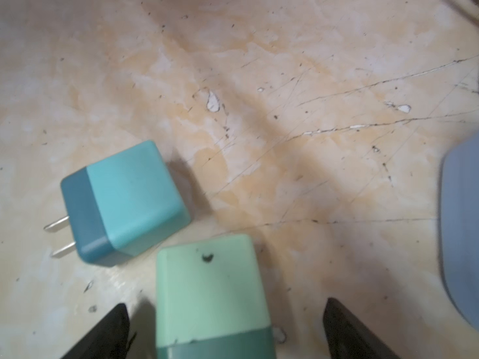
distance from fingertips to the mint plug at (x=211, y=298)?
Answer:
0.9 inches
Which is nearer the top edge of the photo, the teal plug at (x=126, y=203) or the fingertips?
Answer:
the teal plug at (x=126, y=203)
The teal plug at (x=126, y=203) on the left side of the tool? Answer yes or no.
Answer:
yes
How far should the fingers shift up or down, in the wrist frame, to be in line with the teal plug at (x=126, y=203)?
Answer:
1.7 inches up
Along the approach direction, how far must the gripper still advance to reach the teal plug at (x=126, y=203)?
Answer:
0.7 inches
